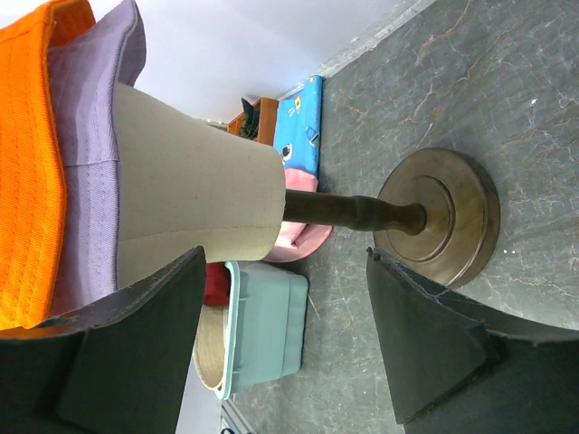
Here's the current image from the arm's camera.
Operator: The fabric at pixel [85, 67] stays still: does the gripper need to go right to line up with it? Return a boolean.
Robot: False
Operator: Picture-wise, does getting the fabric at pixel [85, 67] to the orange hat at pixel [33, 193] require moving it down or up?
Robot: Down.
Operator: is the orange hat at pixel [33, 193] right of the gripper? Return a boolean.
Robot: False
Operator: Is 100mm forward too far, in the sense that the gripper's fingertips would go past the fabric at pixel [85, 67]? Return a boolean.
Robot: True
